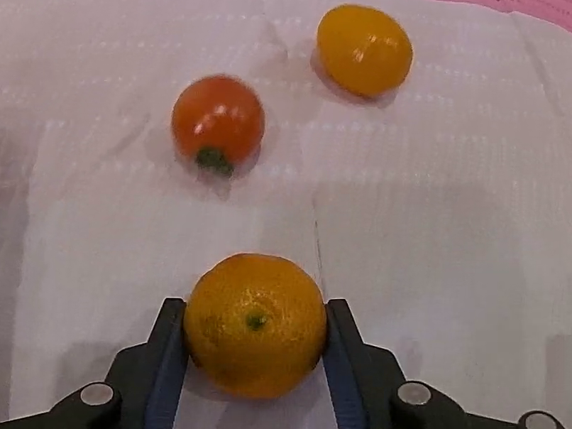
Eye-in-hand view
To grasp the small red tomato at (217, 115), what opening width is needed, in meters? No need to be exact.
My estimate is 0.03 meters.
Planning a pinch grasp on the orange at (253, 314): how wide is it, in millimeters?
It measures about 36 millimeters.
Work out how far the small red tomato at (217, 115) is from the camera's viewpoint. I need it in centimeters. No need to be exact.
Depth: 13 centimeters.
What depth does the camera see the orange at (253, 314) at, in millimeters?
Maybe 98 millimeters.
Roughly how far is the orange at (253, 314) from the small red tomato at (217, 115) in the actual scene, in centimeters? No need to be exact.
Just about 6 centimeters.
